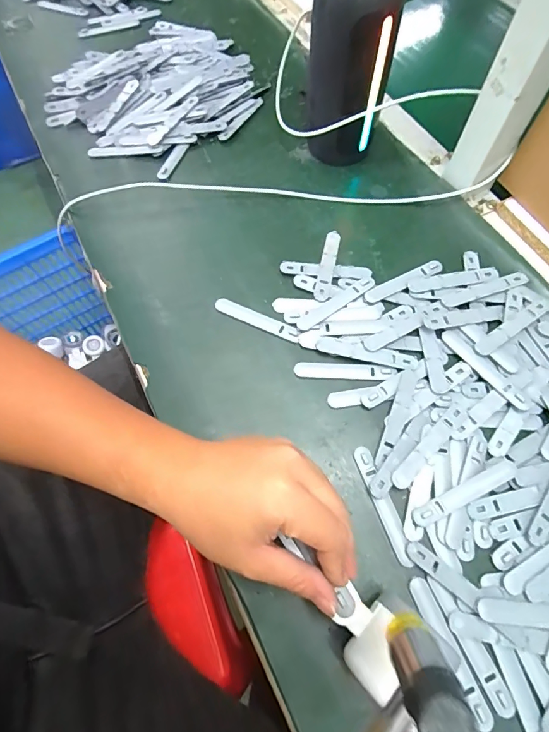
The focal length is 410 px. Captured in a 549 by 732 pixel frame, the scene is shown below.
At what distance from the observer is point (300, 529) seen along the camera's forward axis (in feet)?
0.829

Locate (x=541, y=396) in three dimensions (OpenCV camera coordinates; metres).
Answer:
(0.237, 0.026, 0.369)

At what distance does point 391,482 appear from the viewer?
34.7 cm

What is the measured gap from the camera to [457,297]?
1.343 ft

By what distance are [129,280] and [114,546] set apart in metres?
0.275

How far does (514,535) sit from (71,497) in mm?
402

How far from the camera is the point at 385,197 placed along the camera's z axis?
1.547 ft

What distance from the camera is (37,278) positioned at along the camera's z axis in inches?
36.87

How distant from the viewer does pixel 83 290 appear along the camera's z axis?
1.053 m

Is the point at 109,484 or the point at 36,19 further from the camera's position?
the point at 36,19

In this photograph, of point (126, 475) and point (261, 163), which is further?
point (261, 163)

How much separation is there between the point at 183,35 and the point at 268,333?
20.25 inches

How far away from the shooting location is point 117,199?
1.601ft

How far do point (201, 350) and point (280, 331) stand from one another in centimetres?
7.9

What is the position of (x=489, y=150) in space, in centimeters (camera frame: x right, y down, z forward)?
(21.8, -22.0, 40.4)

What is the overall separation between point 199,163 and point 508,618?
1.788ft

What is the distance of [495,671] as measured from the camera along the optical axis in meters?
0.306

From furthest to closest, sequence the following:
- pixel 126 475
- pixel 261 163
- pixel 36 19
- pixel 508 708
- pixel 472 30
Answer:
pixel 472 30 > pixel 36 19 > pixel 261 163 > pixel 508 708 > pixel 126 475

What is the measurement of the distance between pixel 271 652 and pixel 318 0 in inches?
21.86

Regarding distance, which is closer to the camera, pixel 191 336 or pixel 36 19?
pixel 191 336

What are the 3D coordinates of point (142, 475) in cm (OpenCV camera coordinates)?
(-8.5, 7.0, 26.9)

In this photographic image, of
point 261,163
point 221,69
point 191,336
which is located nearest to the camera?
point 191,336

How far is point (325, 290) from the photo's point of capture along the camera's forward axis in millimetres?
418
